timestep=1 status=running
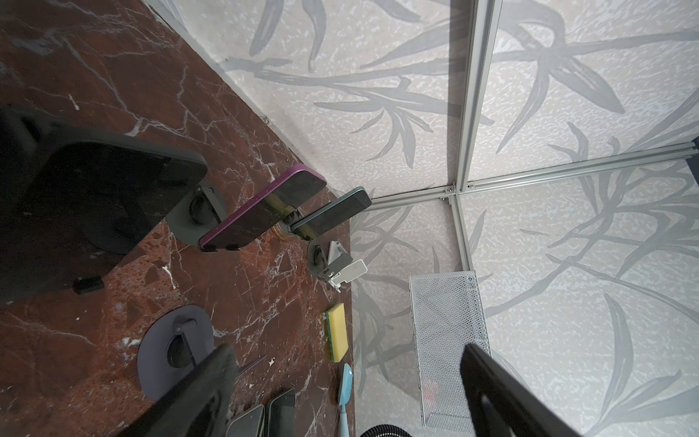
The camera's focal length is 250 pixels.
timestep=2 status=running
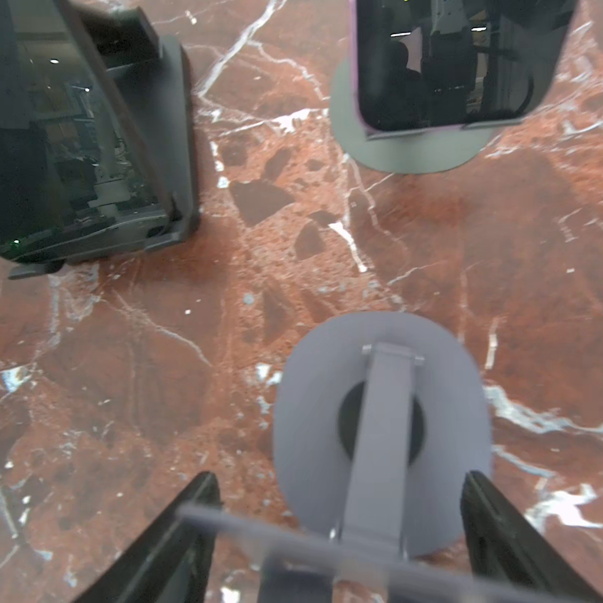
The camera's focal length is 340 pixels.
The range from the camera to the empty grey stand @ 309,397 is 0.134 m.
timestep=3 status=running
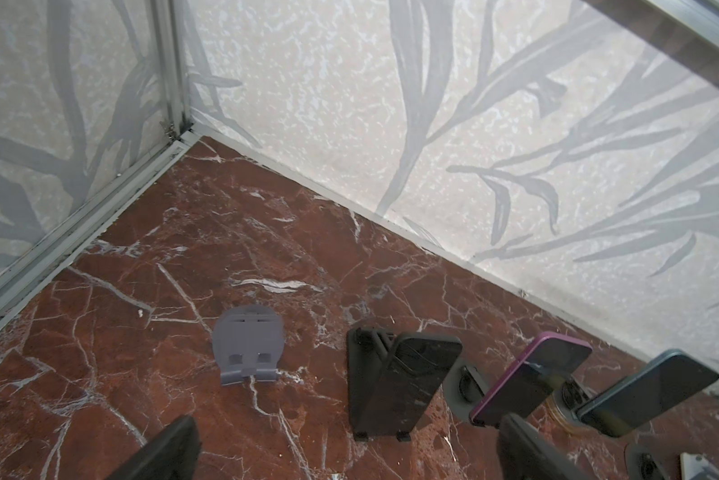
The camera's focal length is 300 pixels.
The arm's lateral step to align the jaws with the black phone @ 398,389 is 0.055 m right.
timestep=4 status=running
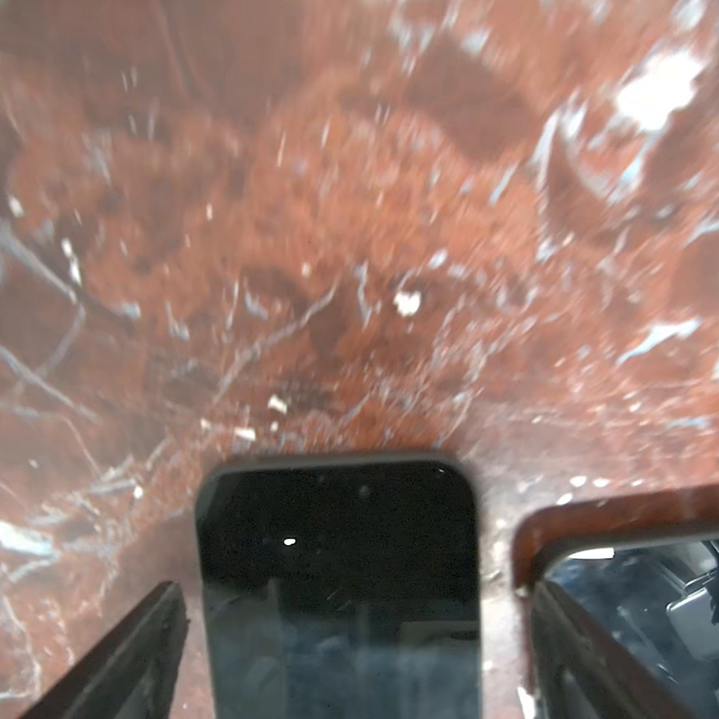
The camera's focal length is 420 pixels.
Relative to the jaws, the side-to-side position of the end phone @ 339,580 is 0.004 m left.
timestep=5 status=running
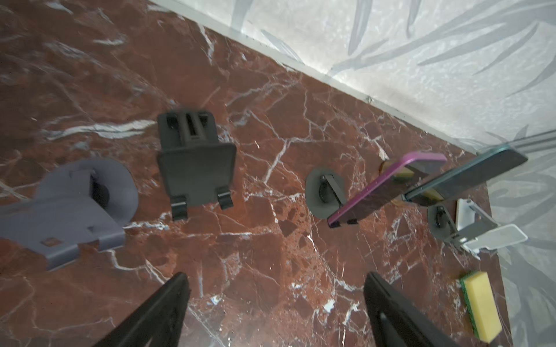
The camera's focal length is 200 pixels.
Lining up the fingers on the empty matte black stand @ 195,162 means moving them 0.073 m left and 0.015 m up.
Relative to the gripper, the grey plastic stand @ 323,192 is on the right.
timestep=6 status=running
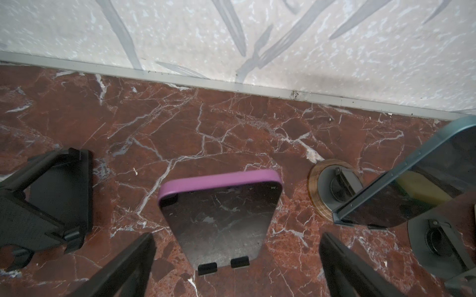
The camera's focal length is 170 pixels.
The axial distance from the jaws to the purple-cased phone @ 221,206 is 0.012 m.
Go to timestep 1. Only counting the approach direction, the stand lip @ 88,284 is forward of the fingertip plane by 0.089 m.
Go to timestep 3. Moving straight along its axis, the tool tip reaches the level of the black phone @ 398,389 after 0.161 m.
